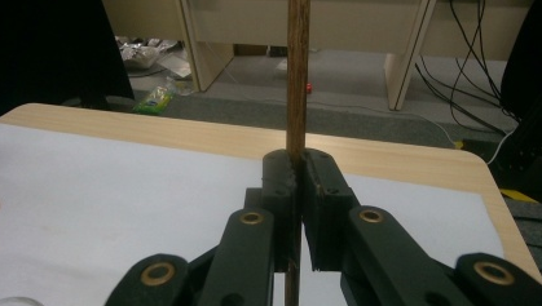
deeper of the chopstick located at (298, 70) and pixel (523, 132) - pixel (523, 132)
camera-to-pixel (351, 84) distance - 6.2 ft
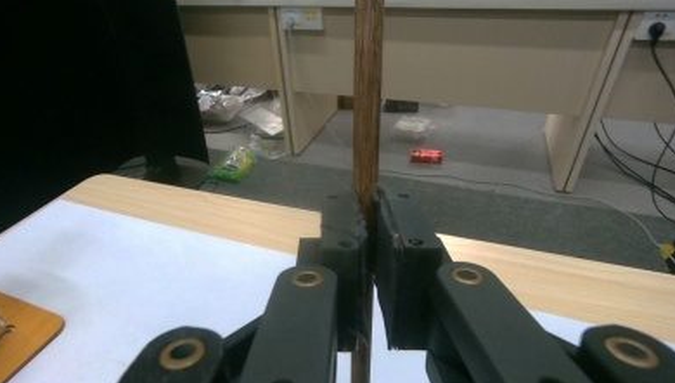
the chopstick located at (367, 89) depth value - 0.3 ft
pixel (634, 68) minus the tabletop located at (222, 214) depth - 2.5 ft
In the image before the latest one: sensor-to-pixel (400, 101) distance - 5.2 ft
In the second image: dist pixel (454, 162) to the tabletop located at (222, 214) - 4.9 ft
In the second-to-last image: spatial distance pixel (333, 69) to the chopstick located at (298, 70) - 6.9 ft
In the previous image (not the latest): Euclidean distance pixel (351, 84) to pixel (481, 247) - 5.7 ft
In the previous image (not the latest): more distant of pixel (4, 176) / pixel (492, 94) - pixel (492, 94)
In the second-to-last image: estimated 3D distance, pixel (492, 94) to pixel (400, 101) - 2.1 ft
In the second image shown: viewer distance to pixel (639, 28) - 3.8 ft
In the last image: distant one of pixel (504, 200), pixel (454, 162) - pixel (454, 162)
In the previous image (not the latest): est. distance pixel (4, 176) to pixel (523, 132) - 5.1 ft
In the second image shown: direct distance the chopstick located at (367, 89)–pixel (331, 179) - 5.3 ft
